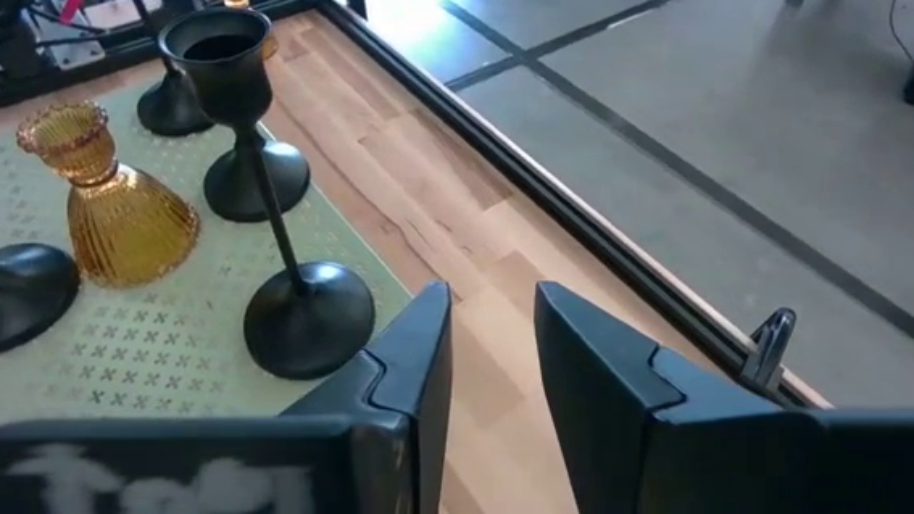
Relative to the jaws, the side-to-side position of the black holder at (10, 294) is 24.0 centimetres to the left.
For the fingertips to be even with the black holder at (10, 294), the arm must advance 14.2 centimetres.
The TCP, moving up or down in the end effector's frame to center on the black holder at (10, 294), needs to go 7.3 centimetres down.
